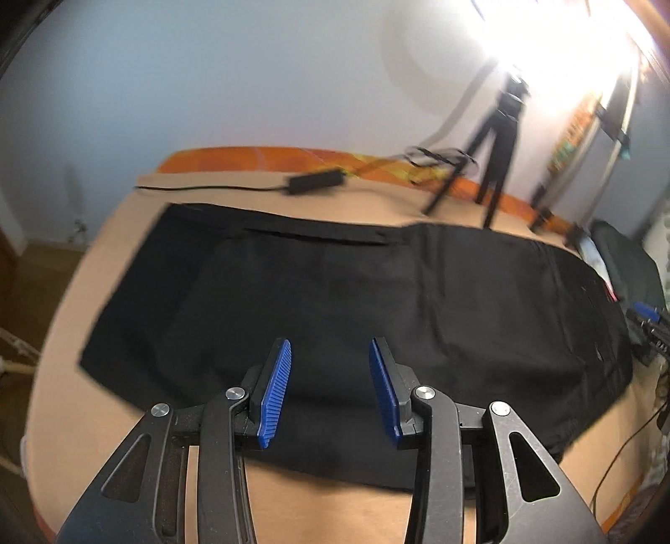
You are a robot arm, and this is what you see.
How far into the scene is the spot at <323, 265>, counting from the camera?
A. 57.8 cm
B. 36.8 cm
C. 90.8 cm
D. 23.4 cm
D
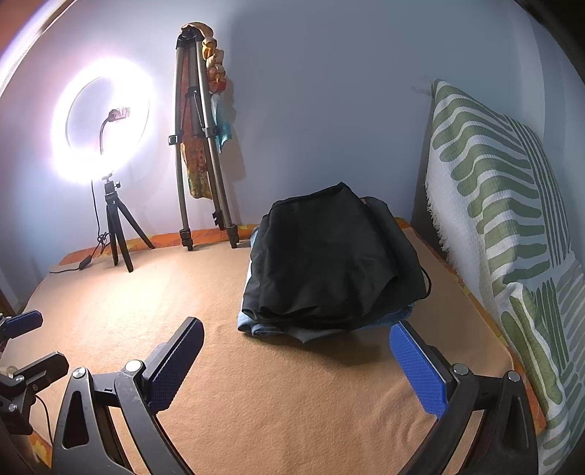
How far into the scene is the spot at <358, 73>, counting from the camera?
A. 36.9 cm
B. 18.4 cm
A
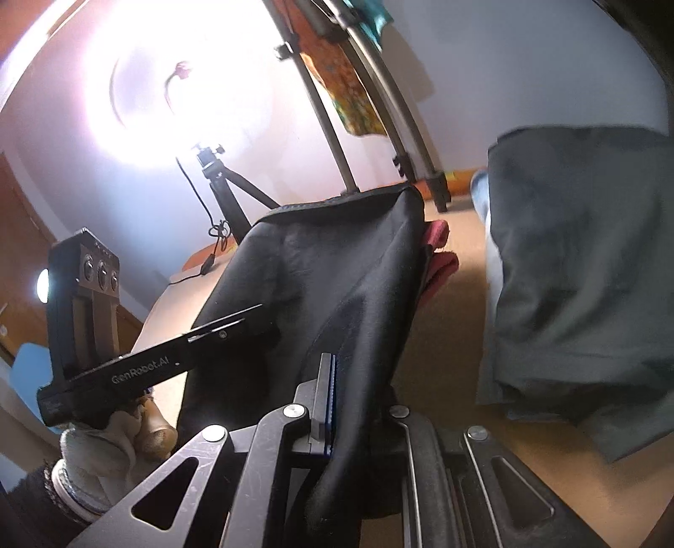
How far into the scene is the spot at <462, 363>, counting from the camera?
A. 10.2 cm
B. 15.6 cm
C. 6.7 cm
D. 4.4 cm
B
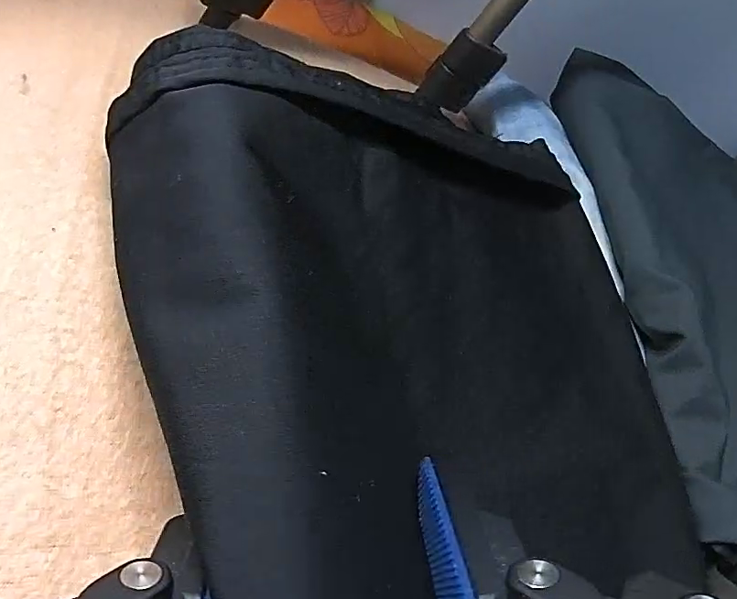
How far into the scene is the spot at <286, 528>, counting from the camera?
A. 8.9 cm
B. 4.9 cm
A
